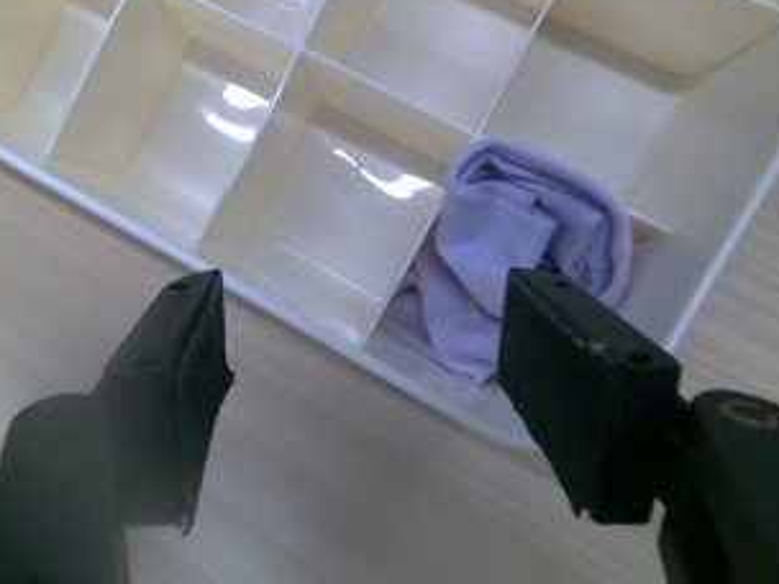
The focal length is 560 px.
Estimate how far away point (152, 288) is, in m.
0.219
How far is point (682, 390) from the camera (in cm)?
19.3
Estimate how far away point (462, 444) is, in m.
0.203
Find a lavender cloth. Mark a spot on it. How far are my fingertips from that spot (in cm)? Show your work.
Where the fingertips would meet: at (358, 308), depth ≈ 11.2 cm
Lavender cloth: at (529, 216), depth ≈ 14.9 cm
Forward = object depth - fingertip depth = 14.9 - 11.2 = 3.7 cm
Right of the fingertips ≈ 4.9 cm
Down from the fingertips ≈ -2.3 cm
Total distance = √(forward² + right² + down²) = √(3.7² + 4.9² + (-2.3)²) = 6.6 cm
